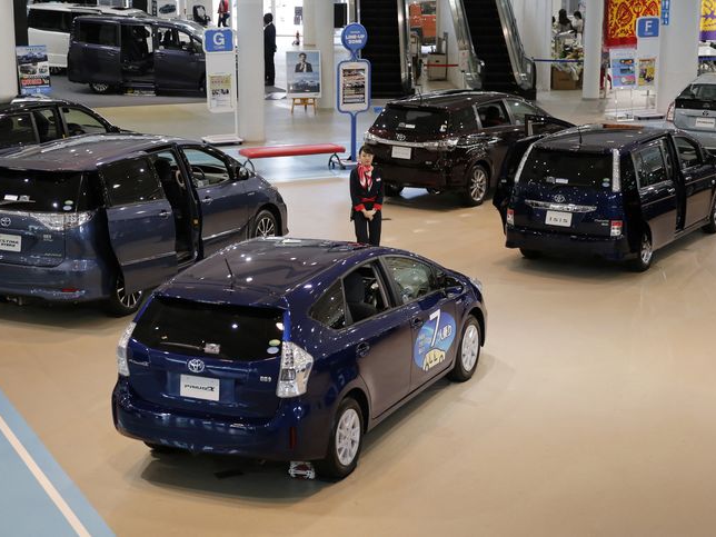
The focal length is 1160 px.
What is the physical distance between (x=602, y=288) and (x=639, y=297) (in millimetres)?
464

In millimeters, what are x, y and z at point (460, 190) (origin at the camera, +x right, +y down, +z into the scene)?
(1406, -1064, 15875)

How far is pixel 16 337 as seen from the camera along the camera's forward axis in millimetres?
10127

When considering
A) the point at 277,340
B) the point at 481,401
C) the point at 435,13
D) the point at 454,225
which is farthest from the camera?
the point at 435,13

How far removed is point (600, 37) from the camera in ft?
93.2

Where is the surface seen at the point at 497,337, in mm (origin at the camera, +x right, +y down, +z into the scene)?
(1222, 604, 10173)

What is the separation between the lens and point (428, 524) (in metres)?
6.58

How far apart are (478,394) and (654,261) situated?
5017mm

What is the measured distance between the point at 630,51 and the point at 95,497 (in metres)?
19.7

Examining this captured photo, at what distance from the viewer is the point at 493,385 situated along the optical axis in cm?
895

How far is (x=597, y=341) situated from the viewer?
10.1 meters

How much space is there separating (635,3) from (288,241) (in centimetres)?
2372

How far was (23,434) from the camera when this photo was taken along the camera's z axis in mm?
7951

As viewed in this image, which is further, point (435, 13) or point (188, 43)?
point (435, 13)

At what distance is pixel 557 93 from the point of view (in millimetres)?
30814

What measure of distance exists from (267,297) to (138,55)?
71.8 feet

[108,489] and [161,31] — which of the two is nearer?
[108,489]

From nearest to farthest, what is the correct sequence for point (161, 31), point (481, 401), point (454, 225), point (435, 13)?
point (481, 401)
point (454, 225)
point (161, 31)
point (435, 13)

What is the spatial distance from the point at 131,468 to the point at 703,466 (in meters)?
3.65

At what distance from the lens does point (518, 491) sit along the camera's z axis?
7026mm

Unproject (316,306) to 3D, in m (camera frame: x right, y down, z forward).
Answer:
(-0.25, 0.23, 7.07)

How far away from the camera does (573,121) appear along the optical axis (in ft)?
81.0

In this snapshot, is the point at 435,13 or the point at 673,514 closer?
the point at 673,514
